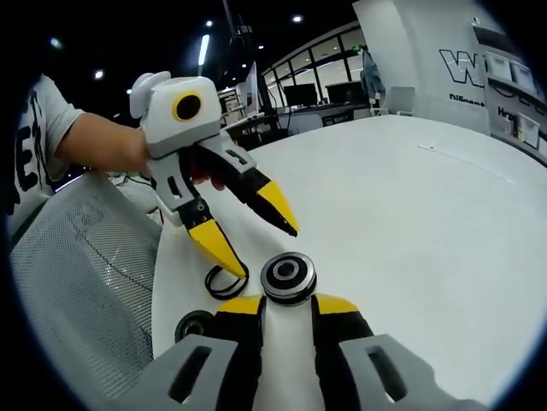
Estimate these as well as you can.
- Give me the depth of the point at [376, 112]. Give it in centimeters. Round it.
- about 184 cm
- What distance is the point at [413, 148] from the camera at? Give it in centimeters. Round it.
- about 33 cm
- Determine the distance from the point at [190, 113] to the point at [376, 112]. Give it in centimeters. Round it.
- about 243 cm
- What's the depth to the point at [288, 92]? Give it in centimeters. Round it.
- about 220 cm
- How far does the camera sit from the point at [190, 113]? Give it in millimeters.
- about 123 mm
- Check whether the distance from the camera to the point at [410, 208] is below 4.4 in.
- no
